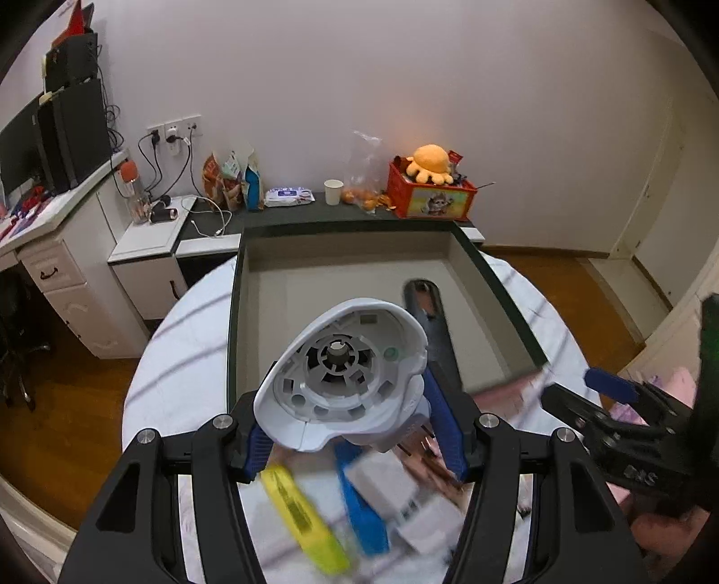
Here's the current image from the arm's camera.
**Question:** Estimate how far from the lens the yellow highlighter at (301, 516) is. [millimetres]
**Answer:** 156mm.

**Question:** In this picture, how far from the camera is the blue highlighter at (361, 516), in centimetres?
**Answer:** 16.0cm.

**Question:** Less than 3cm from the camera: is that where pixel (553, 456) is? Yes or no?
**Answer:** No.

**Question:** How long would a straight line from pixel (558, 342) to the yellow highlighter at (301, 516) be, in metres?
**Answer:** 0.369m.

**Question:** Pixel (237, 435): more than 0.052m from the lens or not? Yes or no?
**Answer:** Yes.

